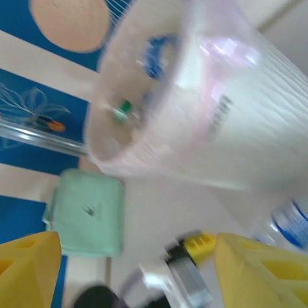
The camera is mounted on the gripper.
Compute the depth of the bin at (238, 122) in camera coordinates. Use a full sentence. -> The bin at (238, 122) is at a depth of 10.7 in.
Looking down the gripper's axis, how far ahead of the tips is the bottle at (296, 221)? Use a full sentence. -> The along-axis distance from the fingertips to the bottle at (296, 221) works out to 7.3 in.
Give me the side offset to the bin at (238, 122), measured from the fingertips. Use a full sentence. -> Centering the tool tip on the bin at (238, 122) calls for a sideways translation of 4.3 in right.
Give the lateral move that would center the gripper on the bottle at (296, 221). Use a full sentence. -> The left/right gap between the gripper fingers and the bottle at (296, 221) measures 8.2 in right.
